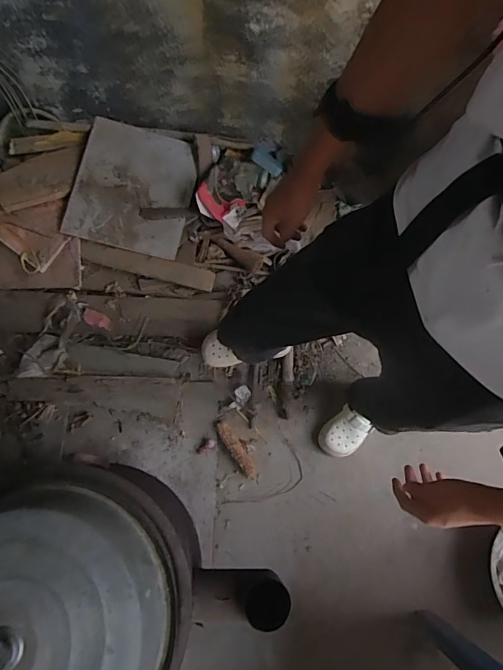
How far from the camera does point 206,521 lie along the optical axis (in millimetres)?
1235

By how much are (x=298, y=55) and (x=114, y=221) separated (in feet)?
2.378

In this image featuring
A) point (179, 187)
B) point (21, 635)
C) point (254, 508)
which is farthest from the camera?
point (179, 187)

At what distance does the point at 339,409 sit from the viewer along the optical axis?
1341 millimetres

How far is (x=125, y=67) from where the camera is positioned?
1.227 m

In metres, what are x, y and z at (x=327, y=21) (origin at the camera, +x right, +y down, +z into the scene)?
(0.195, -0.804, 1.074)

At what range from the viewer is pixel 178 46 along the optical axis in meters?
1.156

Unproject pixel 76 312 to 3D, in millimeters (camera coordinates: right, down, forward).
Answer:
(-557, -73, 1335)

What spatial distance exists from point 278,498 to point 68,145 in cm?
133.2

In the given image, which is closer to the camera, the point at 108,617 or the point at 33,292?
the point at 108,617

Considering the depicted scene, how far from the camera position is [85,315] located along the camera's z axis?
133.3 centimetres

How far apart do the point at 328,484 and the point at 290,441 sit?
170 mm

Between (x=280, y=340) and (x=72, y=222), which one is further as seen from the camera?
(x=72, y=222)

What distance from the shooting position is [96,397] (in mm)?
1313

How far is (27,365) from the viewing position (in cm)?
129.1

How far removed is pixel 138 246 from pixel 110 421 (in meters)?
0.567

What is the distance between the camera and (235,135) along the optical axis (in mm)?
1467

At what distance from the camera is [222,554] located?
120.9 cm

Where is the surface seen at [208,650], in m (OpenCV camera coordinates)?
(-0.119, 0.875, 1.165)

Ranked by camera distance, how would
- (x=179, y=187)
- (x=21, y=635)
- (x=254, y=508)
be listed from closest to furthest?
(x=21, y=635), (x=254, y=508), (x=179, y=187)

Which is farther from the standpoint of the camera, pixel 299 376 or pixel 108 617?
pixel 299 376

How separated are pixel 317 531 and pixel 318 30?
139.5cm

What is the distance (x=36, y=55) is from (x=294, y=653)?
72.68 inches
